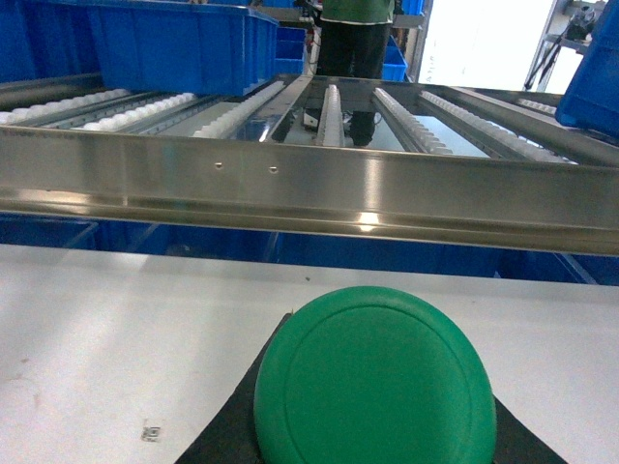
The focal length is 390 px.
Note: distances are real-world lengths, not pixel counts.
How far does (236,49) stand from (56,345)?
65.7cm

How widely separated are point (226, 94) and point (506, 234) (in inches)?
26.24

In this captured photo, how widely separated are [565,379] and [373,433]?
0.42 m

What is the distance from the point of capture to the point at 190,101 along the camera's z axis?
810mm

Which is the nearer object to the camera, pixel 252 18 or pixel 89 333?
pixel 89 333

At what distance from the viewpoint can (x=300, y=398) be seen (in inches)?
2.51

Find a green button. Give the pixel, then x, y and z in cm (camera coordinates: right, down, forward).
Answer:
(375, 383), at (1.0, 2.4, 6.5)

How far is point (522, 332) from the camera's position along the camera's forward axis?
1.412 feet

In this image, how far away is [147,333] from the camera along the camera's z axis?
39.7 centimetres

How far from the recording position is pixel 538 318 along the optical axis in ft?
1.47

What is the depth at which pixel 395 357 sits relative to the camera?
2.61 inches

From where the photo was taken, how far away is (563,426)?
0.34 meters

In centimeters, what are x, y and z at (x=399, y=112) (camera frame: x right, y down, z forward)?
(17.5, -26.6, 81.1)

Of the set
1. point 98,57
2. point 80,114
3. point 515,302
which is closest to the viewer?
point 515,302

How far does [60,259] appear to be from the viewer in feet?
1.58

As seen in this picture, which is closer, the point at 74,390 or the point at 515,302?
the point at 74,390

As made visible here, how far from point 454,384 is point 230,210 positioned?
14.76 inches

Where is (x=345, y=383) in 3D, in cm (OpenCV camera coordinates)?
(0.5, 2.4, 6.5)
